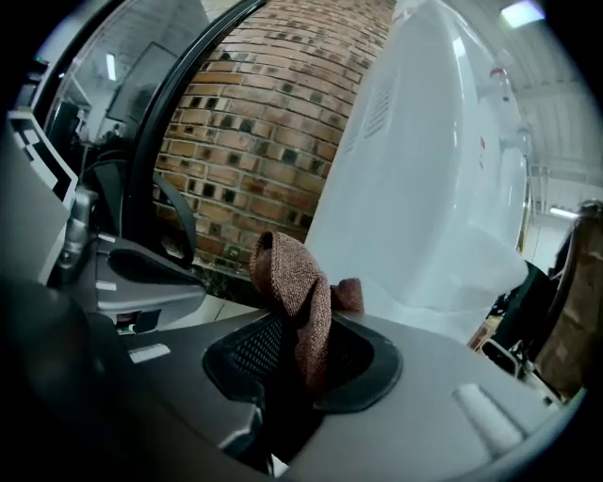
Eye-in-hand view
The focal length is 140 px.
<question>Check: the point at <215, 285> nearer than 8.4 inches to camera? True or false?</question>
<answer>False</answer>
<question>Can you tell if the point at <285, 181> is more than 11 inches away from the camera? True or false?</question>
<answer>True</answer>
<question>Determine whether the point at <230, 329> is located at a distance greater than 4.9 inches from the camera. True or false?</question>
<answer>False</answer>
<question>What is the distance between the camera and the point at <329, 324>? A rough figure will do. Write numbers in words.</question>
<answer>Three inches</answer>
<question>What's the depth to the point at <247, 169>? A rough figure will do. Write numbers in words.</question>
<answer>Sixteen inches</answer>
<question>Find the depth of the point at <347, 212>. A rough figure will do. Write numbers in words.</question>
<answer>Seven inches</answer>
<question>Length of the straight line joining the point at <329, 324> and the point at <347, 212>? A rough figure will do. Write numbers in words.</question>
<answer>Five inches</answer>
